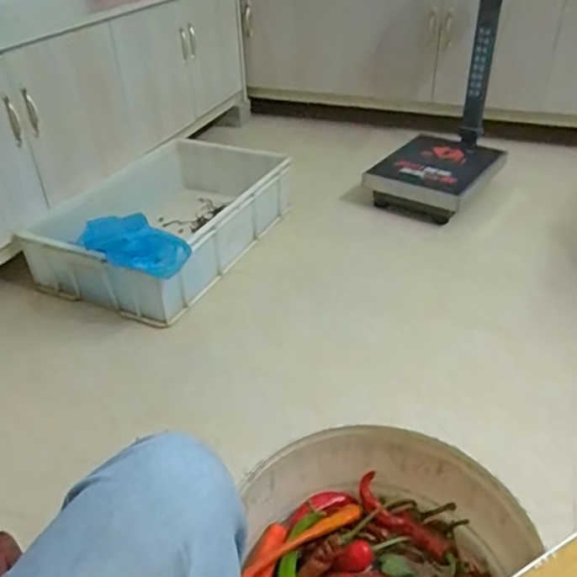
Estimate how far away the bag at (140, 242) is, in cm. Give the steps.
Edge pixels: (88, 221), (177, 272)
True size ≈ 22.8 cm
Size in the image = sqrt((177 - 88)^2 + (272 - 221)^2) = 103 px
Focal length ≈ 570 px
Distance from the camera = focal length * true size / size in the image = 570 * 22.8 / 103 = 126.2 cm
